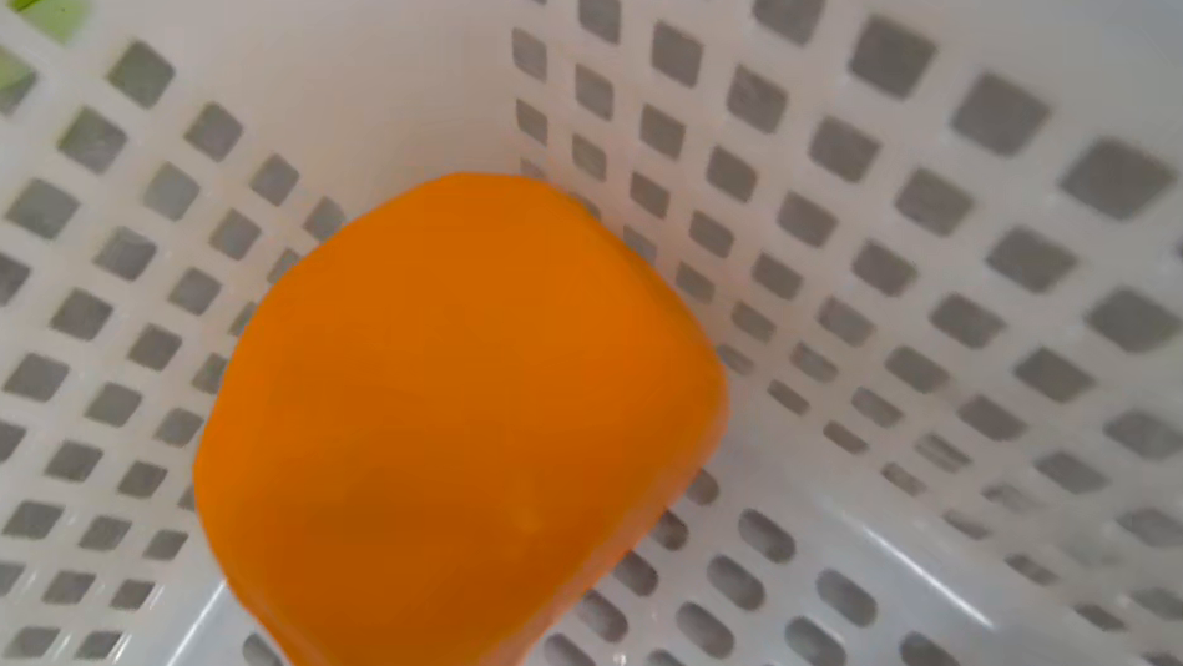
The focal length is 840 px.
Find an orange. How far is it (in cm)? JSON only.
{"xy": [466, 420], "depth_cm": 9.6}
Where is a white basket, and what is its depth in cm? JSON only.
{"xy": [1172, 213], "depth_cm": 7.7}
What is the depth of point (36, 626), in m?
0.139
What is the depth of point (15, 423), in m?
0.117
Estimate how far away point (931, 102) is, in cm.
8.4
